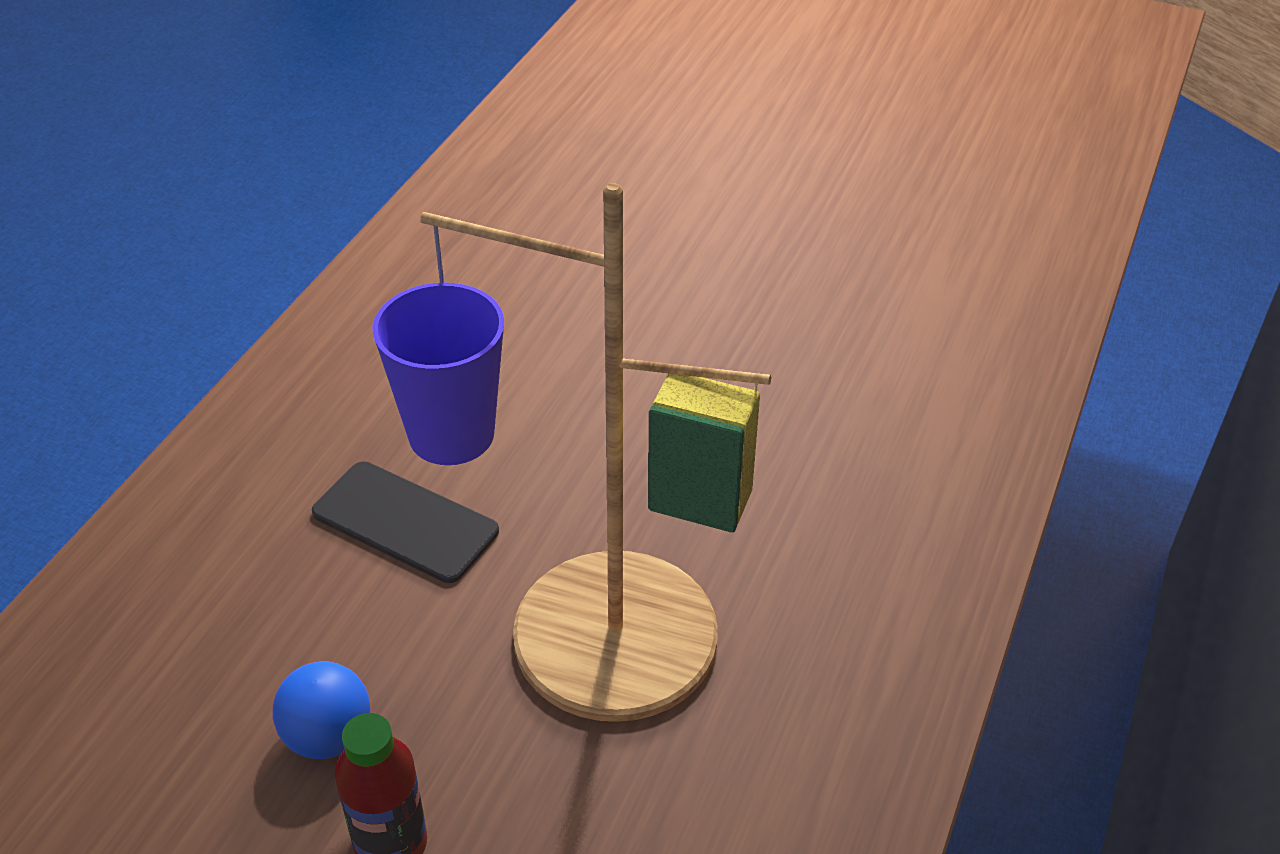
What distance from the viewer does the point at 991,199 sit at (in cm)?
150.2

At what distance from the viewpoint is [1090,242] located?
1.452 metres

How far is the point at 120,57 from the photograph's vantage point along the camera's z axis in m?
3.472

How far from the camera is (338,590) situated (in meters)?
1.130

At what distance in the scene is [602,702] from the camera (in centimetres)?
104.1

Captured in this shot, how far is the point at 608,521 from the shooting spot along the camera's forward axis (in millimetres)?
1001

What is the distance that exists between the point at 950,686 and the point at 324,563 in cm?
49.3

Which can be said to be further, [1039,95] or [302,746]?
[1039,95]

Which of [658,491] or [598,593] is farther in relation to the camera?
[598,593]

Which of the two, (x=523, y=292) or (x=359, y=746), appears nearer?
(x=359, y=746)

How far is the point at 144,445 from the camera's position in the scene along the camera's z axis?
8.376 feet

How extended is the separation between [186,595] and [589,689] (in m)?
0.330

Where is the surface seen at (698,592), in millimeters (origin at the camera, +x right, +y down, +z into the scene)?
(45, 127, 1114)

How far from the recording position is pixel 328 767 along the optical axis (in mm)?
1018

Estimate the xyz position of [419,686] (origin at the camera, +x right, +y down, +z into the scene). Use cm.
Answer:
(-16.2, 19.1, 106.7)

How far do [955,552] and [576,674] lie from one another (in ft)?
1.072

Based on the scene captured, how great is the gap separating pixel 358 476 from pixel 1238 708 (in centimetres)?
78.6
